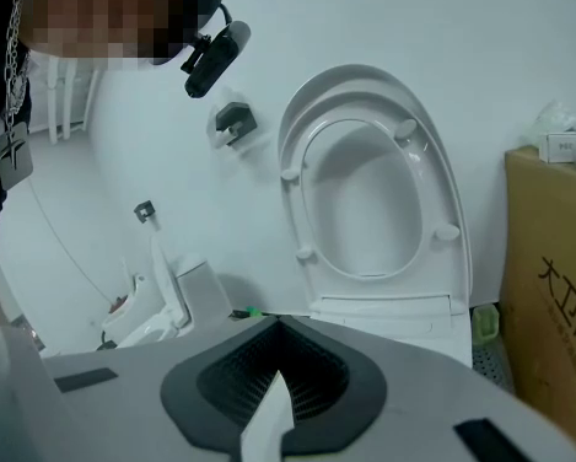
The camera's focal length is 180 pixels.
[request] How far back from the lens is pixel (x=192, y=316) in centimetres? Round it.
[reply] approximately 72 cm
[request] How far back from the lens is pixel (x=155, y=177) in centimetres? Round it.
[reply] approximately 106 cm
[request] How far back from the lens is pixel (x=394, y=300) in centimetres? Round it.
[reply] approximately 37 cm
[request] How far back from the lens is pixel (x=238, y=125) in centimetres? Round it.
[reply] approximately 59 cm
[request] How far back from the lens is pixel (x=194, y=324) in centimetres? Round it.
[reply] approximately 72 cm
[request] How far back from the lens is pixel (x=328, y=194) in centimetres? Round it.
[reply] approximately 43 cm
